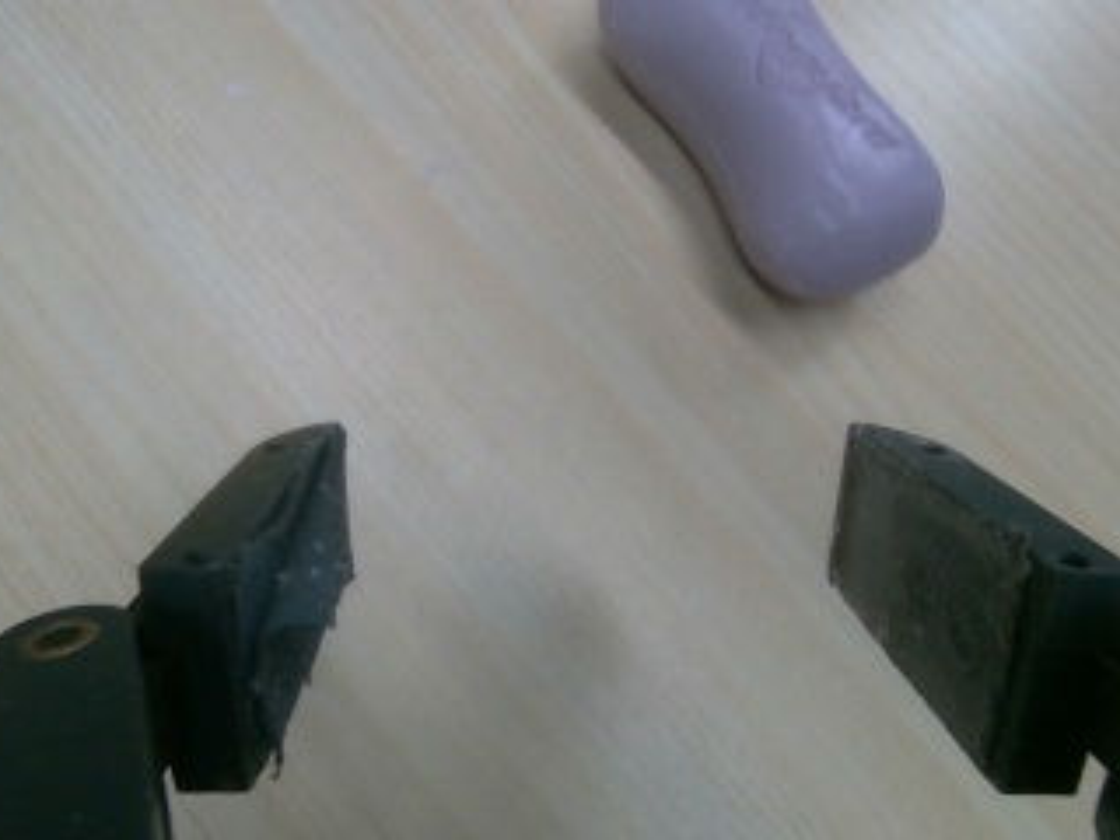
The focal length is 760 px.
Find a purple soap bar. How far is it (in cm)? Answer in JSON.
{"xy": [778, 134], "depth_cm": 16.6}
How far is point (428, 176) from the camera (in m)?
0.164
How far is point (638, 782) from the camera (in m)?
0.135
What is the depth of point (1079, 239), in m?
0.205
